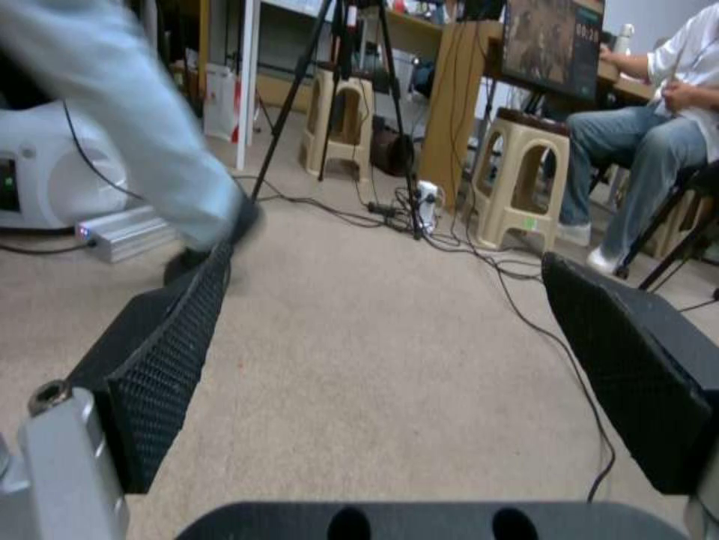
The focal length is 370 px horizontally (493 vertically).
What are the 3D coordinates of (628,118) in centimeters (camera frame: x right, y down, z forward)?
(127.9, -53.9, 170.7)

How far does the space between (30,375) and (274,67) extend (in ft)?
10.867

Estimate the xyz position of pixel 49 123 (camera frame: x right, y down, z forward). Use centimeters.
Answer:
(-76.1, -27.2, 89.2)

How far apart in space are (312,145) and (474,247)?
0.944 m

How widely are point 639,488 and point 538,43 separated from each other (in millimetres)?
1364

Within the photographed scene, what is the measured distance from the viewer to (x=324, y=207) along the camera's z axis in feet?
5.225

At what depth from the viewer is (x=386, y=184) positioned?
2173mm

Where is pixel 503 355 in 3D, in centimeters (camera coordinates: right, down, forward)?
(38.2, 16.7, 96.1)

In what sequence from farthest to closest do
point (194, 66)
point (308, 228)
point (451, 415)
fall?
point (194, 66), point (308, 228), point (451, 415)

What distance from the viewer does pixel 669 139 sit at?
1.437m

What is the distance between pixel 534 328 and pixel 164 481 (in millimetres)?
1018

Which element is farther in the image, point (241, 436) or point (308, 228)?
point (308, 228)

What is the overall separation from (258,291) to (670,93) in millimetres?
1878

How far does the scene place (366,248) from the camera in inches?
52.80

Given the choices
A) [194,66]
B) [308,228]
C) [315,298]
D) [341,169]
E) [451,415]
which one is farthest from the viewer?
[194,66]

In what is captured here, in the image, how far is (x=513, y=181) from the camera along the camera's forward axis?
157.1 cm

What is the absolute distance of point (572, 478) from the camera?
2.187 ft

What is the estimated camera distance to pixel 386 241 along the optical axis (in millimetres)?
1441

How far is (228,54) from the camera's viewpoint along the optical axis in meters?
3.539

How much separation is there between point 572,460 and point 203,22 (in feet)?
11.987

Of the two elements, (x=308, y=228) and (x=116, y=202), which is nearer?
(x=116, y=202)

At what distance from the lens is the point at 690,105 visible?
5.073 ft

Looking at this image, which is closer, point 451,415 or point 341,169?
point 451,415
